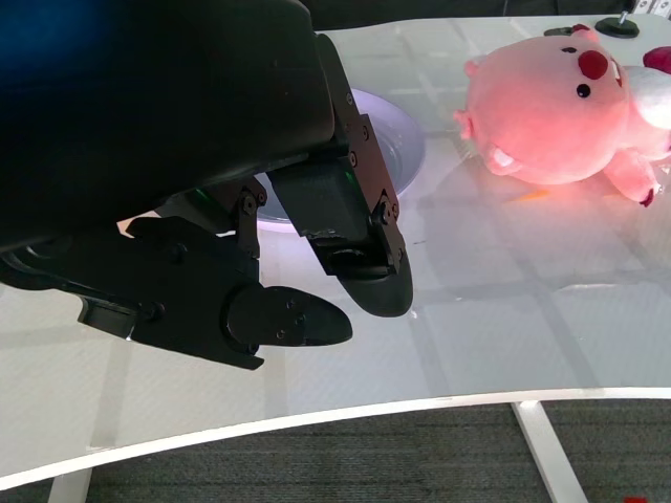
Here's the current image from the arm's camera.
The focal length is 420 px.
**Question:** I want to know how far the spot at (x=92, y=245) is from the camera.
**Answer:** 7.5 cm

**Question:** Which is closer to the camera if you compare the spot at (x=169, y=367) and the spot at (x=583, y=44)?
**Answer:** The spot at (x=169, y=367)

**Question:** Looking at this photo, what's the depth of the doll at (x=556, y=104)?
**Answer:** 28.4 cm

